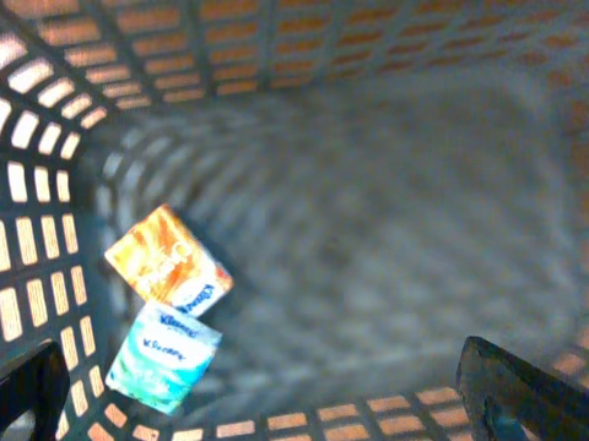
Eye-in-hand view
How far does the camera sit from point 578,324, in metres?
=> approximately 0.31 metres
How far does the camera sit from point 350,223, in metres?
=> approximately 0.30 metres
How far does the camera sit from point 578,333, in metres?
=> approximately 0.31 metres
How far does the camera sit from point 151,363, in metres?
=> approximately 0.24 metres
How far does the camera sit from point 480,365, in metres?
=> approximately 0.09 metres
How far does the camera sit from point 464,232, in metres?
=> approximately 0.31 metres
